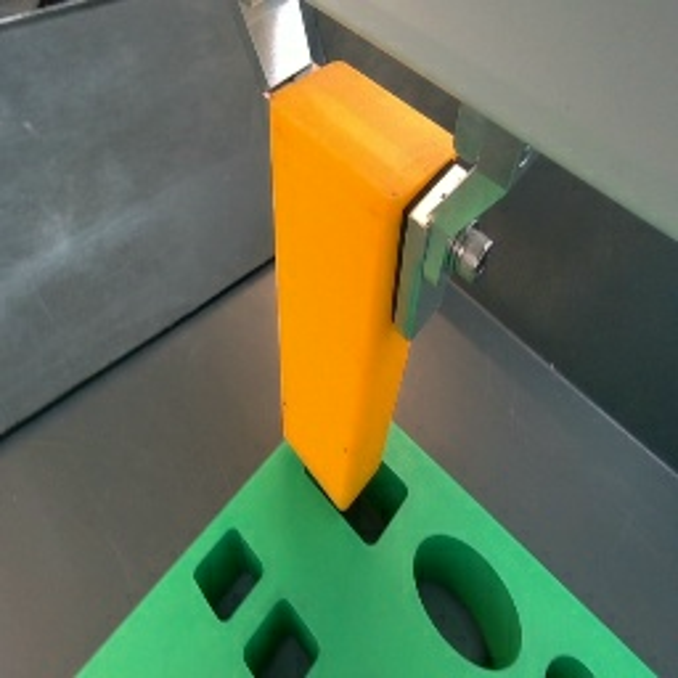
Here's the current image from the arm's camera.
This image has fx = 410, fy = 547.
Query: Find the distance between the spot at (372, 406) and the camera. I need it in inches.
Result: 6.5 in.
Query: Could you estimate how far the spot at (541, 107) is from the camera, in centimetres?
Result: 6.9 cm.
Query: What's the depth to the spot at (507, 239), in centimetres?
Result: 34.1 cm.
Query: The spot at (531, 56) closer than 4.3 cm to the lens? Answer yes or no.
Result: No.
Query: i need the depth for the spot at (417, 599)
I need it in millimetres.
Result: 200 mm.
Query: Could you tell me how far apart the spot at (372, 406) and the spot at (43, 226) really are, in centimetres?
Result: 29.4 cm.
